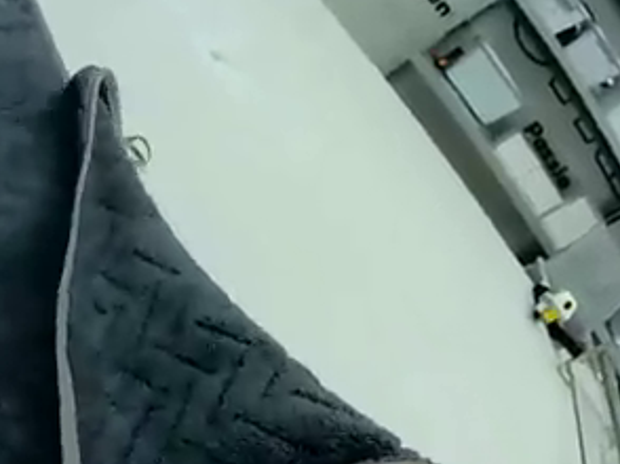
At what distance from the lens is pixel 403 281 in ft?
1.69

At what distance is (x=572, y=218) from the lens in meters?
2.07

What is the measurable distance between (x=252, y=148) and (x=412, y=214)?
1.009ft

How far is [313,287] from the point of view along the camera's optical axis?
391 mm

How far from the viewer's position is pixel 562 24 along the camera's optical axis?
173.2 cm

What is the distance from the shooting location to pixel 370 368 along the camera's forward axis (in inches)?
15.01

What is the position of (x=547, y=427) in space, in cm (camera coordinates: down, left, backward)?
(31.8, -37.4, -60.1)

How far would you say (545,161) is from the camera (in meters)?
2.42

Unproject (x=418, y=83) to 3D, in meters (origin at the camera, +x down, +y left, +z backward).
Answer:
(-0.846, -0.571, -2.371)

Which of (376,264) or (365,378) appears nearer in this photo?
(365,378)

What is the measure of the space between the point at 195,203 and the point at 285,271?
9.6 cm

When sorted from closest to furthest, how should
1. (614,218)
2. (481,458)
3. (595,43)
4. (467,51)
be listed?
(481,458) < (595,43) < (467,51) < (614,218)

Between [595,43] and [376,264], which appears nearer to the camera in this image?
[376,264]

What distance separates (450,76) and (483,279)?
1665 millimetres

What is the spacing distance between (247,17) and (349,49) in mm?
341

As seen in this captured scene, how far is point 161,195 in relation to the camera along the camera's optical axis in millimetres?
321

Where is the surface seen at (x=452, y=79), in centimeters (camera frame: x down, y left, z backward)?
(-79.4, -68.3, -210.4)

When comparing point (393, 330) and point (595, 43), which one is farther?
point (595, 43)

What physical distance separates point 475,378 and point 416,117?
216.2cm

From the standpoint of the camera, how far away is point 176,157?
13.91 inches

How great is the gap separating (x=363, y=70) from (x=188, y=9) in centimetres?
46.9

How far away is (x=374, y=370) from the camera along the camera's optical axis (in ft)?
1.26

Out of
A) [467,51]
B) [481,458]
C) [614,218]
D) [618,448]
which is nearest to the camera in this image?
[481,458]
